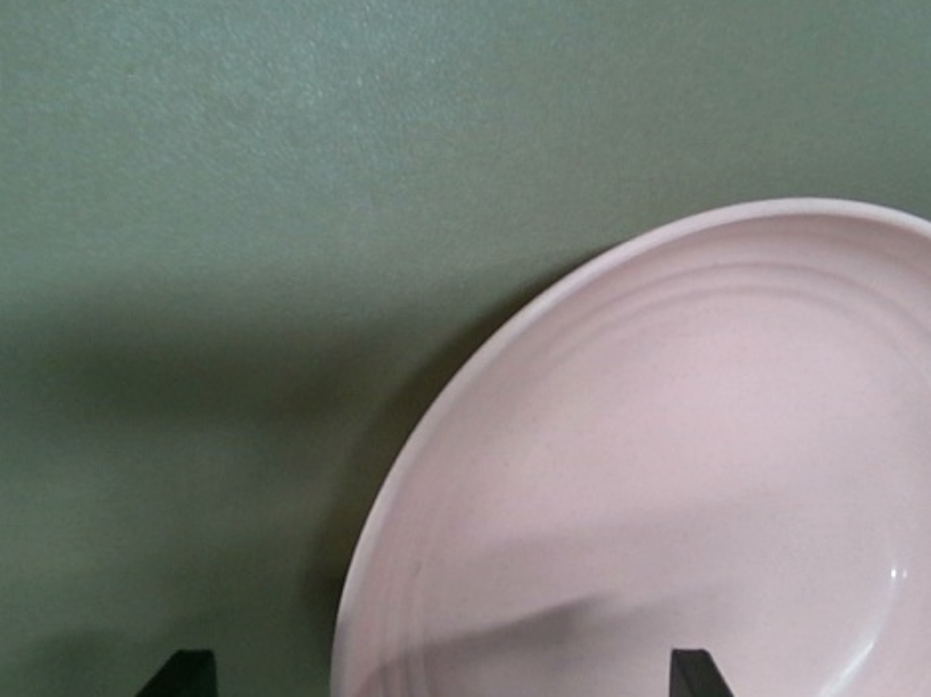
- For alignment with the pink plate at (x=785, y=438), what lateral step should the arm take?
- Right 8.3 cm.
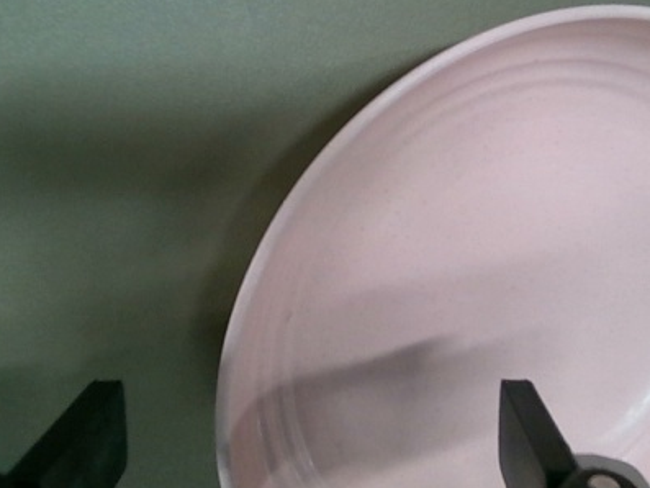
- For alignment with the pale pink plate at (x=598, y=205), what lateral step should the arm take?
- Right 8.3 cm.
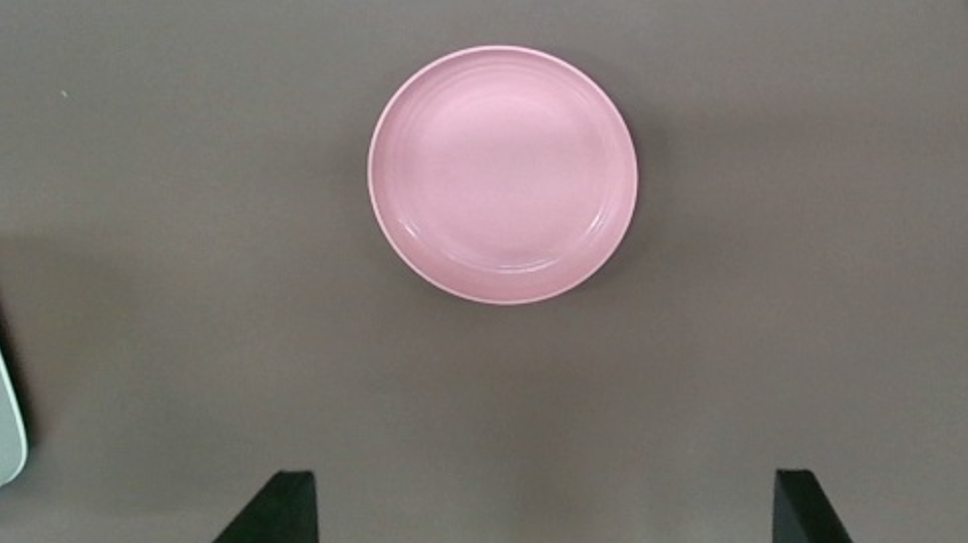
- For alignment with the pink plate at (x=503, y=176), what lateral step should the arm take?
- Left 6.2 cm.
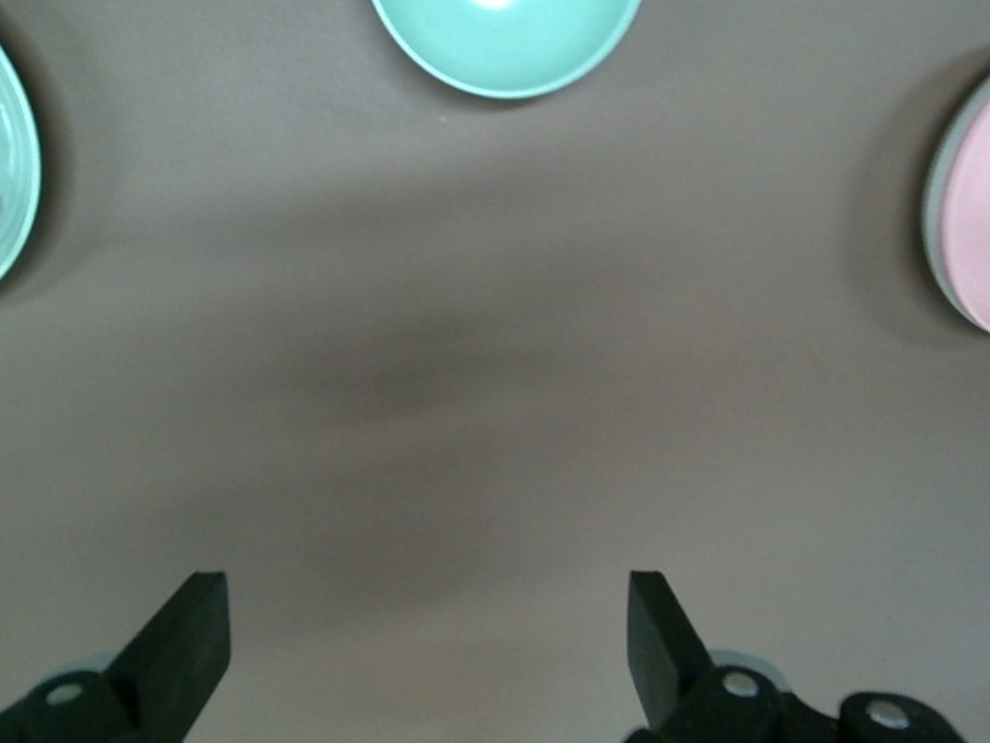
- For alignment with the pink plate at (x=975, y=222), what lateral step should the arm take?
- Right 32.6 cm.
